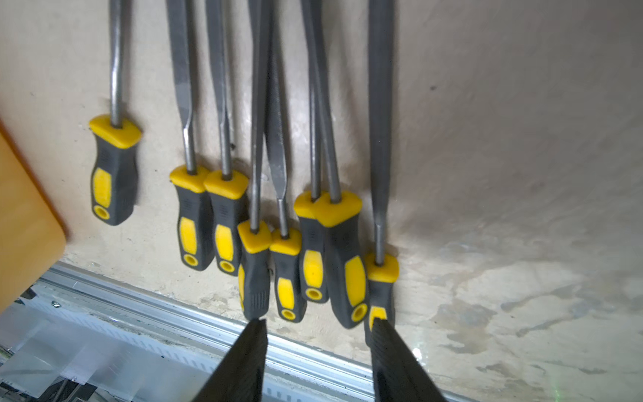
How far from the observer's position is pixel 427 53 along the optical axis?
0.225 ft

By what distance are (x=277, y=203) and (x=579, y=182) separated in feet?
0.342

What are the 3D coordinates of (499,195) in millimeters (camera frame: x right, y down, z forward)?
(62, -2, 88)

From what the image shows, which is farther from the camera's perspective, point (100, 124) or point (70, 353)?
point (70, 353)

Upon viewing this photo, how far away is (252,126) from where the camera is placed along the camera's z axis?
86 millimetres

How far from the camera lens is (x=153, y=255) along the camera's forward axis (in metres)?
0.175

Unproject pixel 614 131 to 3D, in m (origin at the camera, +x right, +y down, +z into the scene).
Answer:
(0.080, -0.018, 0.069)

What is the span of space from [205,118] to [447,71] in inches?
3.39

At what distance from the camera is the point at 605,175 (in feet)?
0.249

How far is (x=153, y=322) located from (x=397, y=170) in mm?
282

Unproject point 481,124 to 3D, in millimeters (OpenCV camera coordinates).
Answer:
(49, -22, 76)

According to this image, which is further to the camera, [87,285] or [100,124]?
[87,285]

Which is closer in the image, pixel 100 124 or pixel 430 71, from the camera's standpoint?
pixel 430 71

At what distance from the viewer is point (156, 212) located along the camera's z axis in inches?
5.67

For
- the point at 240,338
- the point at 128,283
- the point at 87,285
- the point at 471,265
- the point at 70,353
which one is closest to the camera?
the point at 240,338

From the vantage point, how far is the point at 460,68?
69 mm

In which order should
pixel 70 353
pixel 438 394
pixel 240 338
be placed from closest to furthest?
1. pixel 438 394
2. pixel 240 338
3. pixel 70 353

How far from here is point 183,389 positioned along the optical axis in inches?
14.82

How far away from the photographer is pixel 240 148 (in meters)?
0.103

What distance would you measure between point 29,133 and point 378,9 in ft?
0.606

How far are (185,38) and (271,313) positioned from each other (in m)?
0.161

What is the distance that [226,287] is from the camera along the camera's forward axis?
0.175m

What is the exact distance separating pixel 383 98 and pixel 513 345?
14.0 centimetres
